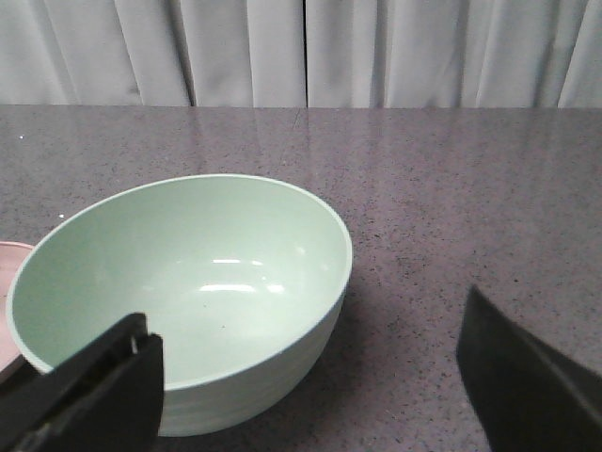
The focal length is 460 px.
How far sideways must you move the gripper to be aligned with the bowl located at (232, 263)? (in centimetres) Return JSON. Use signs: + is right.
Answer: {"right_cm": -5.8}
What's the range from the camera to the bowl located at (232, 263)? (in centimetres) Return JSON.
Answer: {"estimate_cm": 37.8}
